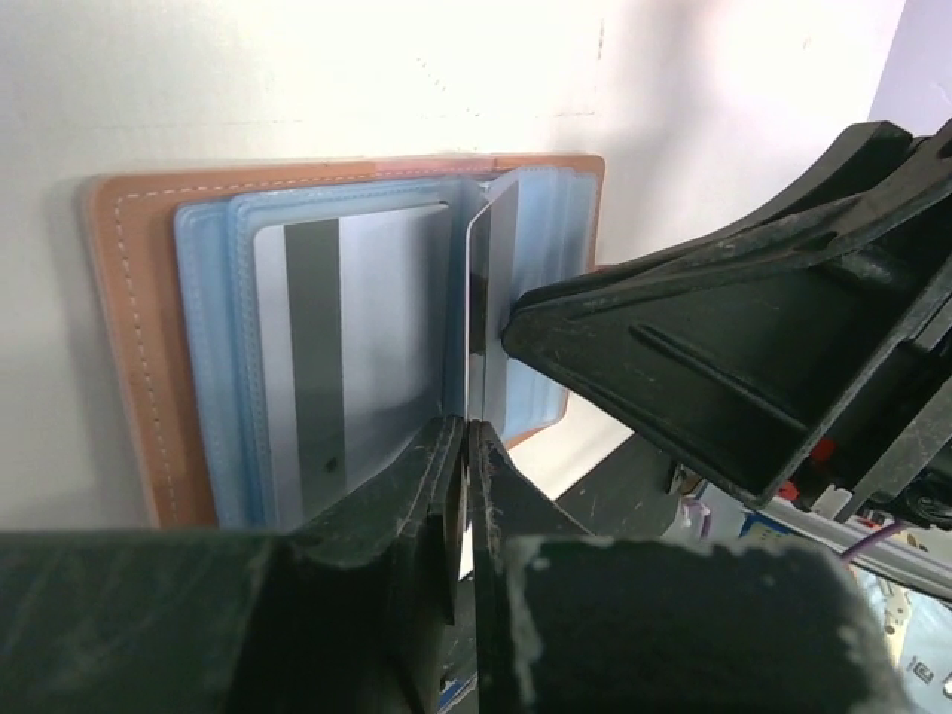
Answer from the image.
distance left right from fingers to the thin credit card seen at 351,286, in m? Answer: 0.025 m to the left.
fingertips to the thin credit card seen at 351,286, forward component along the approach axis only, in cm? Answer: ~1.3 cm.
